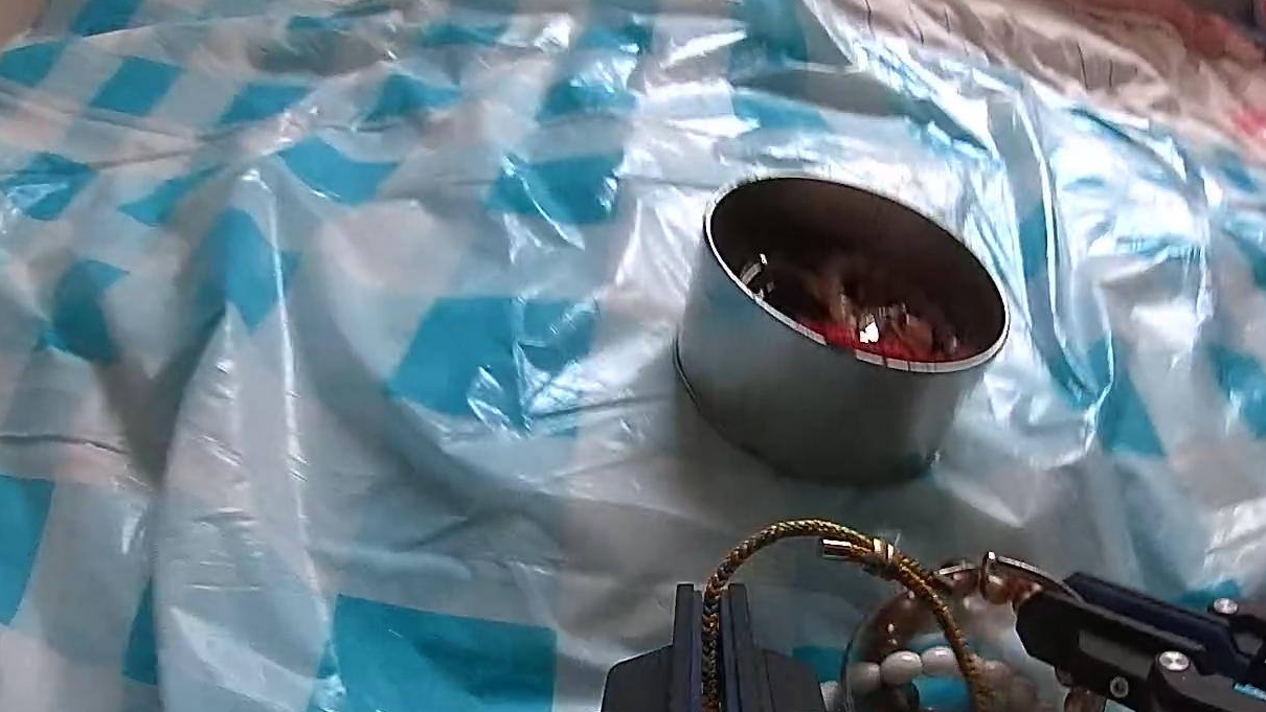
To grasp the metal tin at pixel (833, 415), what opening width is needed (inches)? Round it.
To grasp the metal tin at pixel (833, 415), the gripper must open about 3 in.
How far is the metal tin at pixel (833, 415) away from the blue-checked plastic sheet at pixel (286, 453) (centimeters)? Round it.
The distance from the metal tin at pixel (833, 415) to the blue-checked plastic sheet at pixel (286, 453) is 14 cm.
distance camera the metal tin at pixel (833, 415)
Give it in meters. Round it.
The metal tin at pixel (833, 415) appears at a camera distance of 0.17 m.
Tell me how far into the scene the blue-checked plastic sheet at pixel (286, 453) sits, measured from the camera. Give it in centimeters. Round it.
The depth of the blue-checked plastic sheet at pixel (286, 453) is 14 cm.
